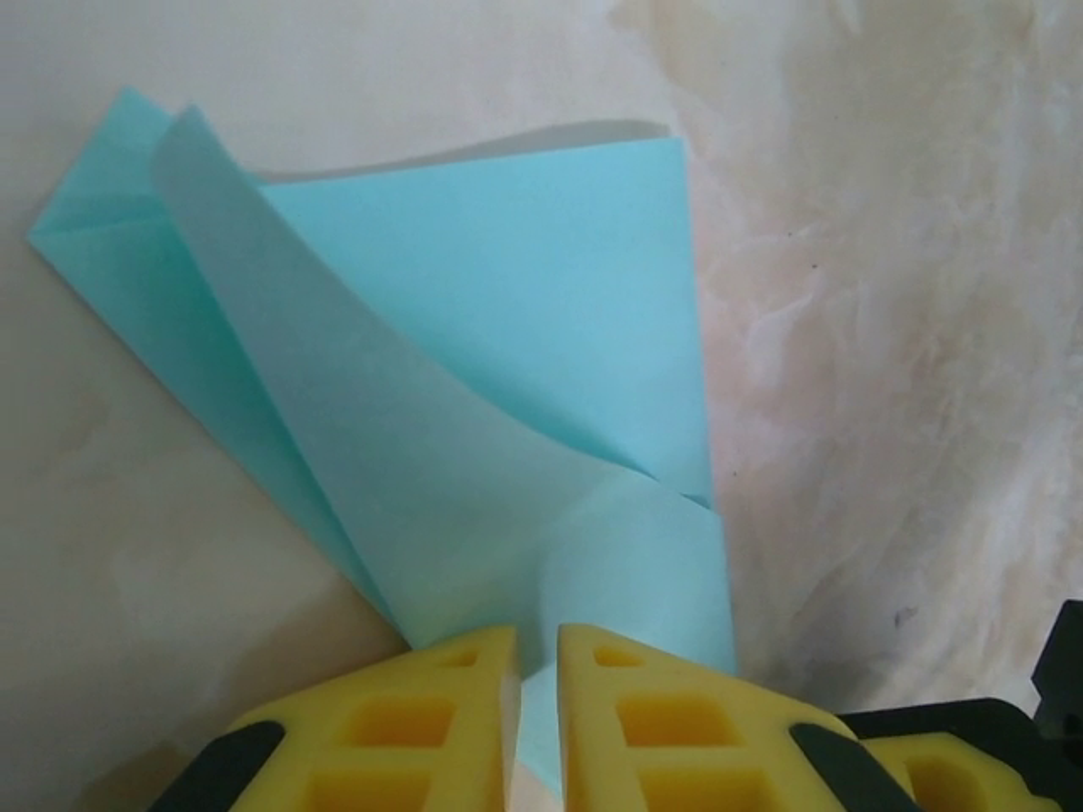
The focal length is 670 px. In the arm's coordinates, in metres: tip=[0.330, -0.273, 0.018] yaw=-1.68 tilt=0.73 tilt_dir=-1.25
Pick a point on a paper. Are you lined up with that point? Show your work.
Paper: at (445, 356)
Going straight down, the gripper lands at: (531, 651)
Error right in the picture ≈ -0.013 m
Error up in the picture ≈ 0.043 m
Picture right, in the arm's axes = (cos(yaw), sin(yaw)) = (cos(-1.68), sin(-1.68)) = (-0.109, -0.994)
Picture up, in the arm's axes = (-sin(yaw), cos(yaw)) = (0.994, -0.109)
Move = error right × picture right + error up × picture up = -0.013 × (-0.109, -0.994) + 0.043 × (0.994, -0.109) = (0.044, 0.008) m
Target = tip + move = (0.330, -0.273) + (0.044, 0.008) = (0.374, -0.265) m
Length of the move = √(0.044² + 0.008²) = 0.045 m
Lined up (within 0.02 m)? 0.045 ≥ 0.02, so no
